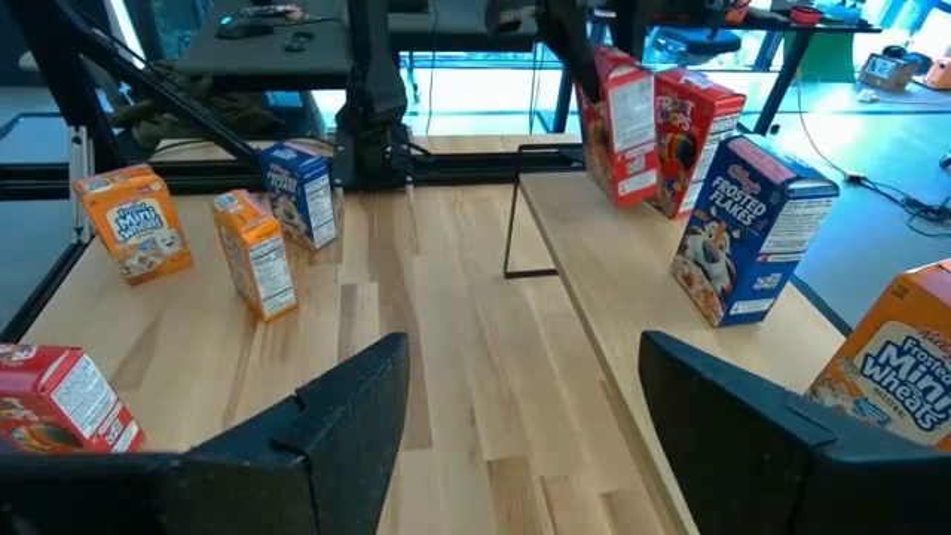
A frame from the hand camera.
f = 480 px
how long is the blue cereal box located at (x=767, y=195) actually, not in the image
I need it in cm.
12.8
How wide is the blue cereal box located at (x=767, y=195), for grasping purposes in cm?
8.0
What's the span of the orange box located at (x=248, y=228) along its longest direction in cm?
14.0
Compare the orange box located at (x=248, y=228) with the blue cereal box located at (x=767, y=195): which one is closer to the camera?
blue cereal box
